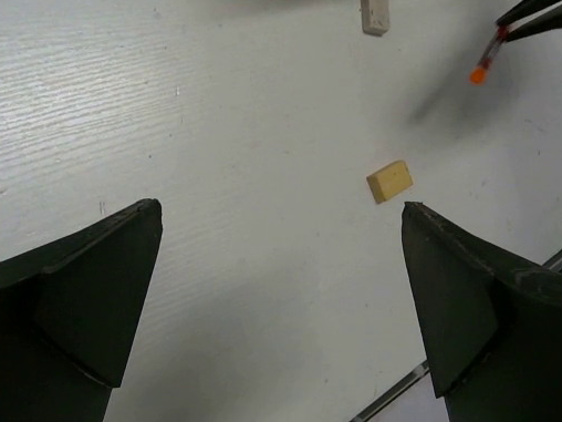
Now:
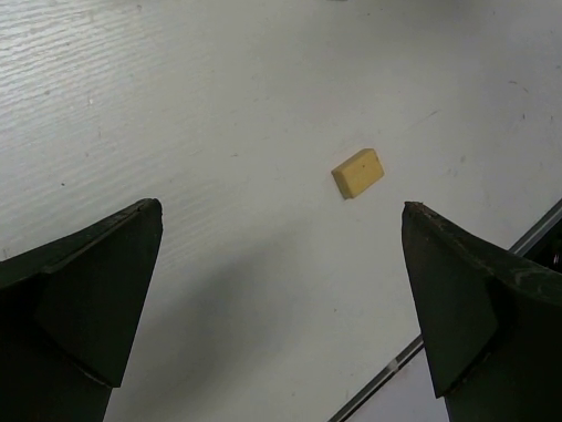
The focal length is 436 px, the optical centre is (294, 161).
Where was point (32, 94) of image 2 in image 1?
[135, 82]
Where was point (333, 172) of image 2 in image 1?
[368, 178]
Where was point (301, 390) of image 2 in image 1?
[333, 378]
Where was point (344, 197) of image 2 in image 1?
[377, 201]
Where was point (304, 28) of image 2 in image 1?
[347, 55]
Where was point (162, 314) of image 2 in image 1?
[217, 281]
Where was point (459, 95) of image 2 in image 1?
[479, 126]
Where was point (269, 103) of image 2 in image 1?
[316, 112]
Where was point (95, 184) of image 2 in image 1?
[175, 160]
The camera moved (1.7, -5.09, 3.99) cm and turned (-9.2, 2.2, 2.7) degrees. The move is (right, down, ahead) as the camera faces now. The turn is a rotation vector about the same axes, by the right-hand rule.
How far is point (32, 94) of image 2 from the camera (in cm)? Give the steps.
In image 1: (135, 82)
Lens distortion: small
Without the rotation = (135, 82) rotated by (9.2, -2.2, -2.7) degrees = (103, 14)
Disparity in y = 14 - 94 = -80 px
Pixels from centre = 14 - 161 = -147 px
Depth = (focal length × move down - pixels from centre × move ahead) / disparity = (436 × (-5.09) - (-147) × 3.99) / (-80) = (-2219.24 - (-586.53)) / (-80) = -1632.71 / (-80) = 20.4 cm
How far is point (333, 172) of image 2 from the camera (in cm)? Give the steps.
In image 1: (368, 178)
Lens distortion: small
Without the rotation = (368, 178) rotated by (9.2, -2.2, -2.7) degrees = (350, 105)
Disparity in y = 105 - 172 = -67 px
Pixels from centre = 105 - 161 = -56 px
Depth = (focal length × move down - pixels from centre × move ahead) / disparity = (436 × (-5.09) - (-56) × 3.99) / (-67) = (-2219.24 - (-223.44)) / (-67) = -1995.8 / (-67) = 29.8 cm
